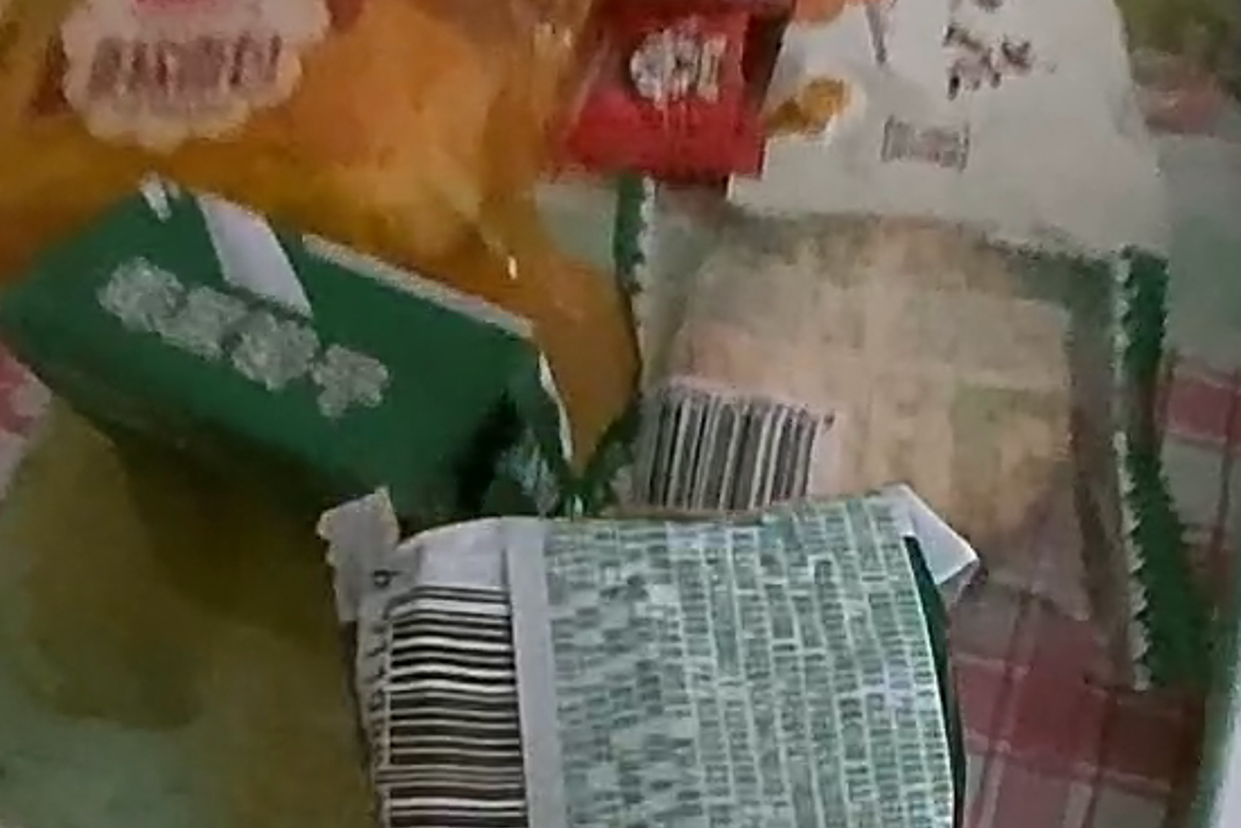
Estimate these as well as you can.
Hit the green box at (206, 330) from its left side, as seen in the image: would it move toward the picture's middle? yes
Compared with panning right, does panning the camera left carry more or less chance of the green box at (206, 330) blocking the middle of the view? more
